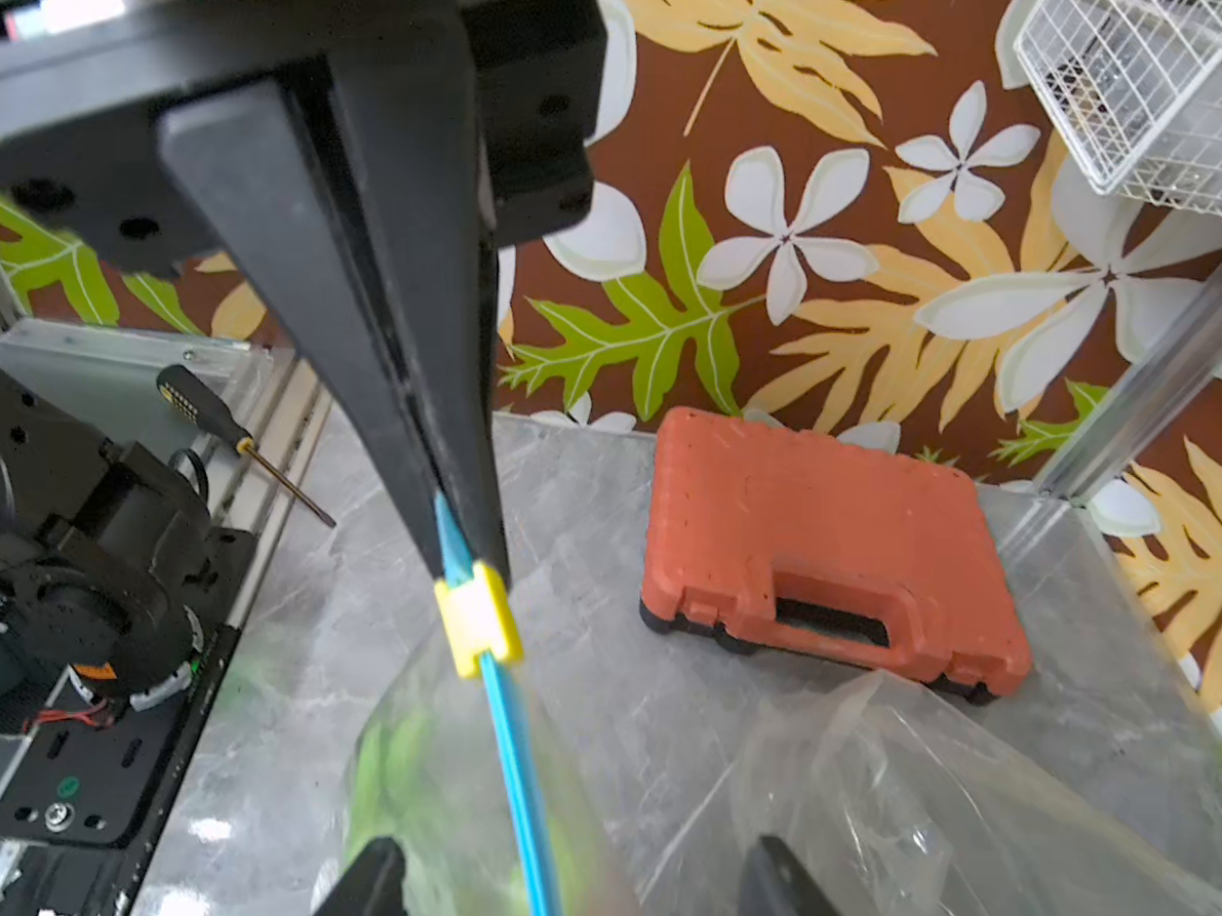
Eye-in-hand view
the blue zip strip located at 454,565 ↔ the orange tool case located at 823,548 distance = 45.1 cm
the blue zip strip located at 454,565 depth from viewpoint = 10.6 cm
